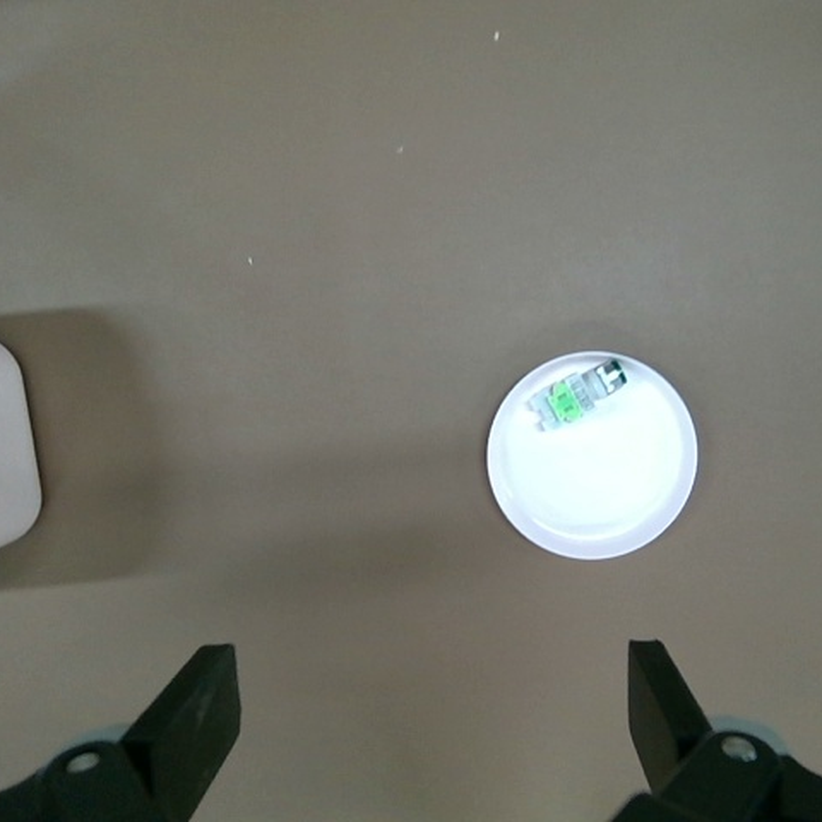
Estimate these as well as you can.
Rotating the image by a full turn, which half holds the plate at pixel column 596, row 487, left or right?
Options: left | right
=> right
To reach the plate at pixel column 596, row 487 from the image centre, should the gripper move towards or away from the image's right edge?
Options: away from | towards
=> towards
